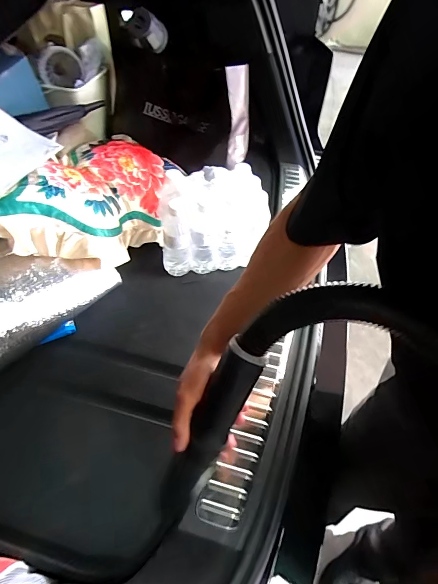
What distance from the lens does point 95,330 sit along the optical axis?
2.184ft

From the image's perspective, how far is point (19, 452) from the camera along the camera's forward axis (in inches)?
20.53

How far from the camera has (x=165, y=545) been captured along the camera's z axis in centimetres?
44.0

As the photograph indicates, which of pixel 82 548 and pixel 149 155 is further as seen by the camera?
pixel 149 155

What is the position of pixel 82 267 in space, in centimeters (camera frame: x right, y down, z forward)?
(-26.9, -4.9, 67.2)

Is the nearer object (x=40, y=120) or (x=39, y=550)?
(x=39, y=550)

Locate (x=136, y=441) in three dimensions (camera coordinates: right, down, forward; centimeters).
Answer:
(-13.0, 23.6, 54.9)

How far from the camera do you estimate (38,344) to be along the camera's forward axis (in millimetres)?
610

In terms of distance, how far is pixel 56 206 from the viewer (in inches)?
24.97

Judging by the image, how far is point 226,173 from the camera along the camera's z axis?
71.4cm

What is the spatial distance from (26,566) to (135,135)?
3.179 feet

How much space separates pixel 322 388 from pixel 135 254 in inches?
19.96

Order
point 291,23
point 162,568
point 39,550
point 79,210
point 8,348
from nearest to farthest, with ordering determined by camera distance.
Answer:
point 162,568
point 39,550
point 8,348
point 79,210
point 291,23

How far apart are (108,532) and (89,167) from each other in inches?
28.14

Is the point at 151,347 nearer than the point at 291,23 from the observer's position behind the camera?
Yes

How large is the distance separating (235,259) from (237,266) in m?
0.024

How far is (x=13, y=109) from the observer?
86.4 centimetres

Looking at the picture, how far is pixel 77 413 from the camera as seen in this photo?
22.39 inches

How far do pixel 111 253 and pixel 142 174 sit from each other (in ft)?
0.815

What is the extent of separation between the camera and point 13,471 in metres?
0.506

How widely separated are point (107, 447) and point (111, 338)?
0.196 metres

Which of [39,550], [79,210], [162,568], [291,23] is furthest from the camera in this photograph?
[291,23]

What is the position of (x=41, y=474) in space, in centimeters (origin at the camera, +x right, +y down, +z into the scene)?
(-25.9, 26.5, 51.0)
